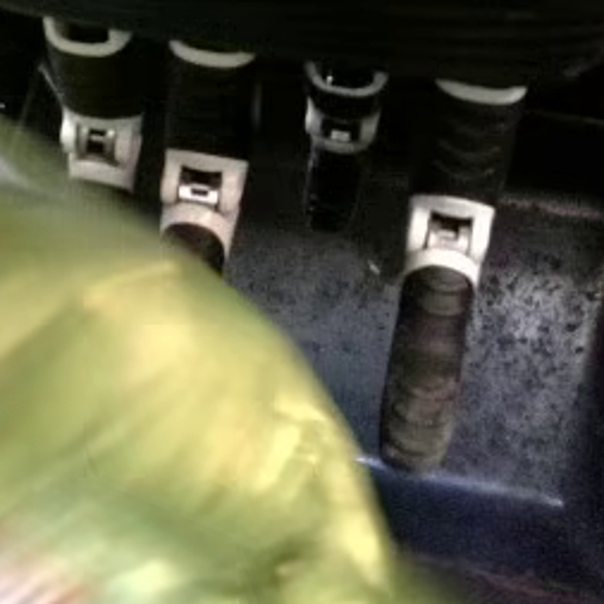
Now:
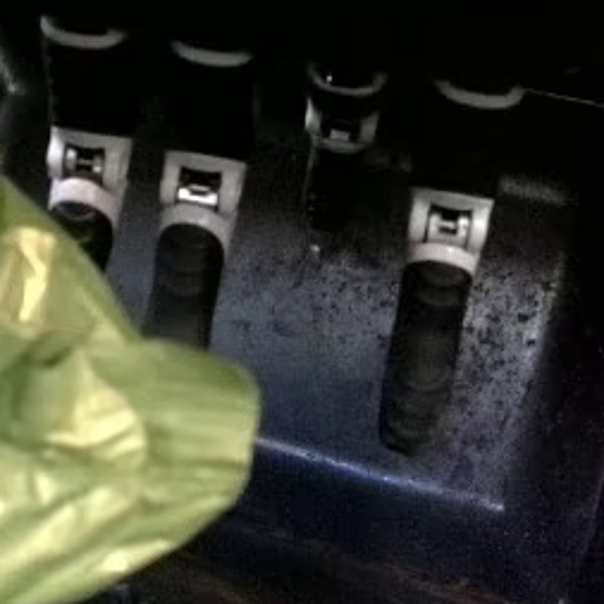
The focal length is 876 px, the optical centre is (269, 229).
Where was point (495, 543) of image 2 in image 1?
[556, 535]
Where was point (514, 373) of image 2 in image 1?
[565, 379]
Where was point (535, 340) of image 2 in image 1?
[584, 347]
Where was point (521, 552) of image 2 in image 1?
[581, 543]
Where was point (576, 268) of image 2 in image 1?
out of view
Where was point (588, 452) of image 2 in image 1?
out of view
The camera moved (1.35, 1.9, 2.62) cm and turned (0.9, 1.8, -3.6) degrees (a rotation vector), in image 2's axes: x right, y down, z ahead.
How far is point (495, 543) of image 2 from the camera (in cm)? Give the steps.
Match in image 1: (556, 535)
Lens distortion: too large to triangulate
Estimated depth: about 26.8 cm
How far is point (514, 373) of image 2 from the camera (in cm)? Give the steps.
Match in image 1: (565, 379)
Lens distortion: too large to triangulate
Estimated depth: about 29.2 cm
